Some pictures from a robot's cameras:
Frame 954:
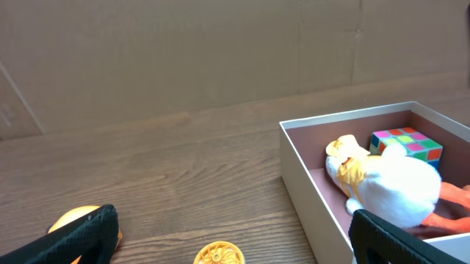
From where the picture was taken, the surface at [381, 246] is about 7.6 cm away.
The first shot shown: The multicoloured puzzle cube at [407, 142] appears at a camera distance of 29.9 cm.
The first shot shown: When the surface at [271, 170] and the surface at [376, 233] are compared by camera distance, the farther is the surface at [271, 170].
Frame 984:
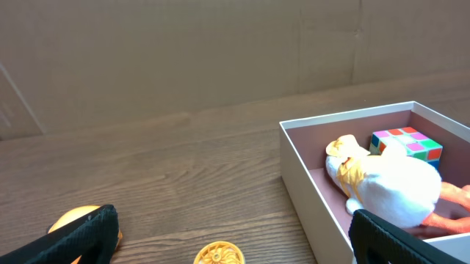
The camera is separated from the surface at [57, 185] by 41.2 cm.
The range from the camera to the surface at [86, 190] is 39.0 cm.
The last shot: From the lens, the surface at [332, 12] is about 53.5 cm away.
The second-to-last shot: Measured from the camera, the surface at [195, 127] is 52.9 cm away.
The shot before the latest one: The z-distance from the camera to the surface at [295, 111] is 54.1 cm.
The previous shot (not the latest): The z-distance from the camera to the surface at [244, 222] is 29.6 cm.
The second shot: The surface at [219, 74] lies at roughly 57.5 cm from the camera.
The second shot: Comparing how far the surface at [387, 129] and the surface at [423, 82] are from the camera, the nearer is the surface at [387, 129].
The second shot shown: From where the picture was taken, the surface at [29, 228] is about 33.1 cm away.
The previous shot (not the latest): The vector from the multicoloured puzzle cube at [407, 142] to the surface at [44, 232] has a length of 49.3 cm.
